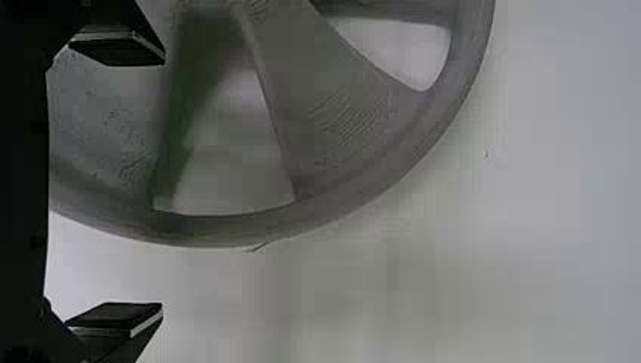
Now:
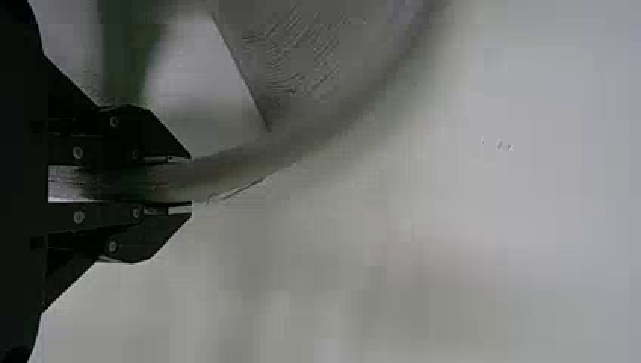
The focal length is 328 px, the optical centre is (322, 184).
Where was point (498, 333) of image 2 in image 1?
[502, 323]
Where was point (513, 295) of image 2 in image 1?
[511, 288]
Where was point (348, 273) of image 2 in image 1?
[363, 288]
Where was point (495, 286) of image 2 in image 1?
[494, 282]
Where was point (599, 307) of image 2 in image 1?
[587, 288]
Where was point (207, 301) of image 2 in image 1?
[242, 331]
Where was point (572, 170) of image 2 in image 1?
[548, 169]
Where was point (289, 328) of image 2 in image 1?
[318, 345]
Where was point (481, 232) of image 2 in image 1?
[476, 236]
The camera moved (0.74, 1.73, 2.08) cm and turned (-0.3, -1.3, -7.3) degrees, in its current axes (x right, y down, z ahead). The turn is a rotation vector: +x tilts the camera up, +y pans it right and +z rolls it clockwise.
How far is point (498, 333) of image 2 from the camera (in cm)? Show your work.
Match in image 1: (502, 323)
Lens distortion: small
Without the rotation = (502, 323) rotated by (0.3, 1.3, 7.3) degrees = (492, 345)
Shift in y = 345 − 333 = 12 px
Pixels from centre = 345 − 184 = 161 px
Depth = (focal length × move down − pixels from centre × move ahead) / shift = (328 × 1.73 − 161 × 2.08) / 12 = (567.44 − 334.88) / 12 = 232.56 / 12 = 19.4 cm
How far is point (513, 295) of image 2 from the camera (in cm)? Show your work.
Match in image 1: (511, 288)
Lens distortion: small
Without the rotation = (511, 288) rotated by (0.3, 1.3, 7.3) degrees = (506, 311)
Shift in y = 311 − 295 = 16 px
Pixels from centre = 311 − 184 = 127 px
Depth = (focal length × move down − pixels from centre × move ahead) / shift = (328 × 1.73 − 127 × 2.08) / 16 = (567.44 − 264.16) / 16 = 303.28 / 16 = 19.0 cm
